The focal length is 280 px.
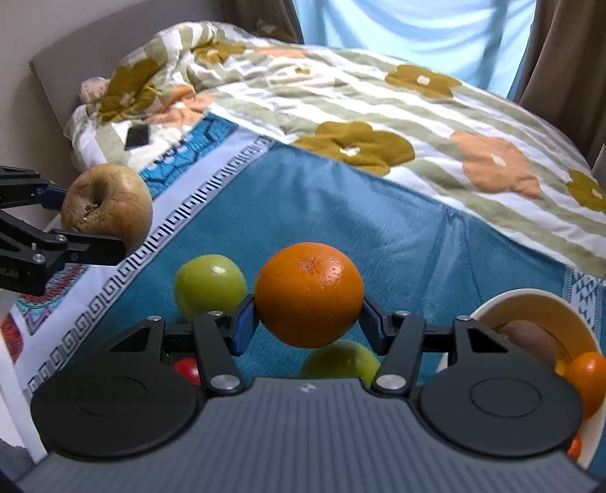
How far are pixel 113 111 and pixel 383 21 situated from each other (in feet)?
4.31

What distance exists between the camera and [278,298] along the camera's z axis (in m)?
0.12

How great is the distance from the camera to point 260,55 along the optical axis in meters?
0.98

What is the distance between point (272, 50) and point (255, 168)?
99.1 cm

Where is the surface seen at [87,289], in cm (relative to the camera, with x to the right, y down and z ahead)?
(-22.7, 5.8, 22.4)

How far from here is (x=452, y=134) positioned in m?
0.68

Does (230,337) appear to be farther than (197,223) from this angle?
No

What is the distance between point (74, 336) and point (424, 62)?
5.311ft

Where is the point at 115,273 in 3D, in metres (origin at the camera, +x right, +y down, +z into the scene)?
(-0.193, 0.041, 0.236)

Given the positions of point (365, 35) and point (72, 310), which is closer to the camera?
point (72, 310)

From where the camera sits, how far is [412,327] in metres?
0.09

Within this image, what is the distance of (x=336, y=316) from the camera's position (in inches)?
4.52

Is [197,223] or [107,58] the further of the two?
[107,58]

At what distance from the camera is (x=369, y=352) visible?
0.16 meters

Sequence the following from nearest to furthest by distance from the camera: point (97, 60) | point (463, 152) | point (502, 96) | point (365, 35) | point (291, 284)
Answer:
1. point (291, 284)
2. point (463, 152)
3. point (97, 60)
4. point (502, 96)
5. point (365, 35)

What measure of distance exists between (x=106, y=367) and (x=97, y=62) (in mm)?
1359

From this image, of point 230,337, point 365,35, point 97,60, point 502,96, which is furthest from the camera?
point 365,35

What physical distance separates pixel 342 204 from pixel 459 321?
207mm

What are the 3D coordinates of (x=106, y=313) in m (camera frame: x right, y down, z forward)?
(-0.189, 0.076, 0.210)

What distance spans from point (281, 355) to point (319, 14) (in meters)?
1.68

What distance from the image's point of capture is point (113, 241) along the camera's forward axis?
0.457 ft

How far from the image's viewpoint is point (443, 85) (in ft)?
2.81

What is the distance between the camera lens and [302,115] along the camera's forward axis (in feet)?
2.50
